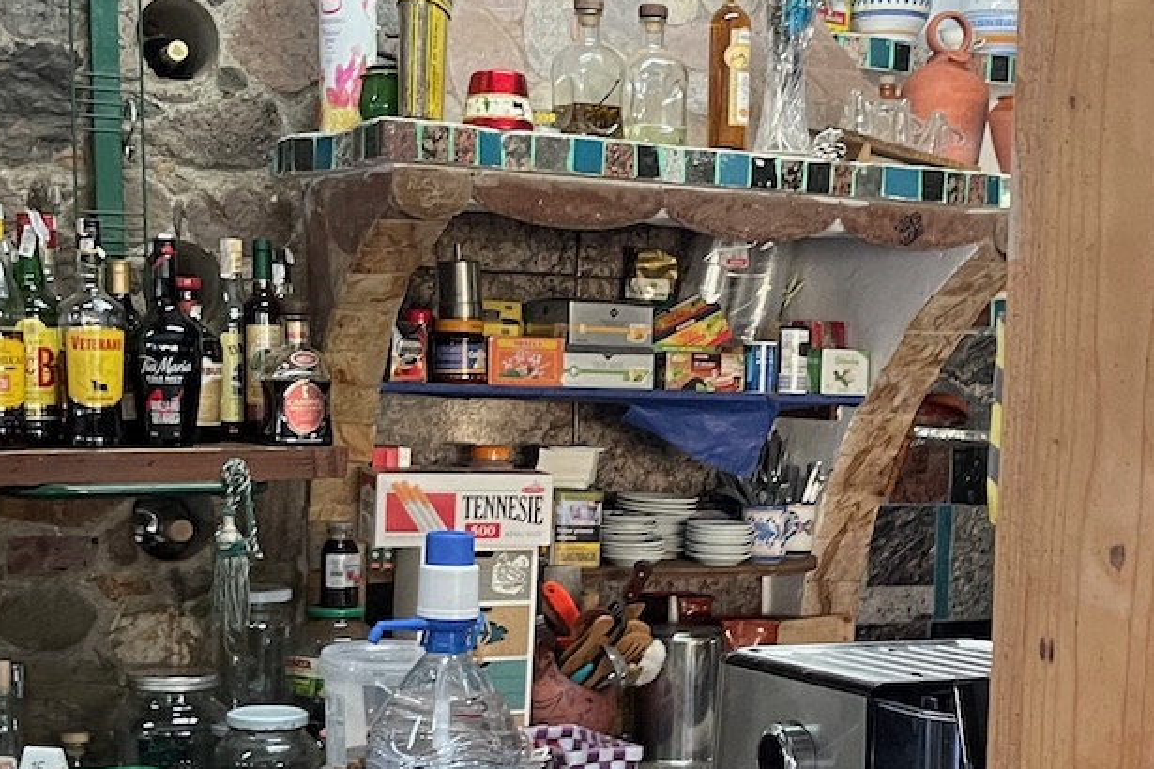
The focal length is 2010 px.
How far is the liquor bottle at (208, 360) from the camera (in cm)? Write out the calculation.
Endpoints: (194, 275), (216, 441)
True span ~ 25.3 cm
Span in pixels = sqrt((216 - 194)**2 + (441 - 275)**2) = 167 px
Distance = focal length * true span / span in pixels = 2010 * 25.3 / 167 = 304.5 cm
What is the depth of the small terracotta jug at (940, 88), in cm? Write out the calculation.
Endpoints: (938, 12), (972, 166)
True span ~ 30.0 cm
Span in pixels = sqrt((972 - 938)**2 + (166 - 12)**2) = 158 px
Distance = focal length * true span / span in pixels = 2010 * 30.0 / 158 = 381.6 cm
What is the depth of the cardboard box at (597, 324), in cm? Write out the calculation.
Endpoints: (525, 321), (653, 326)
True span ~ 22.9 cm
Span in pixels = sqrt((653 - 525)**2 + (326 - 321)**2) = 128 px
Distance = focal length * true span / span in pixels = 2010 * 22.9 / 128 = 359.6 cm
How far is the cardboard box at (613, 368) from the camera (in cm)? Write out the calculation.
Endpoints: (562, 367), (654, 369)
True span ~ 16.5 cm
Span in pixels = sqrt((654 - 562)**2 + (369 - 367)**2) = 92 px
Distance = focal length * true span / span in pixels = 2010 * 16.5 / 92 = 360.5 cm
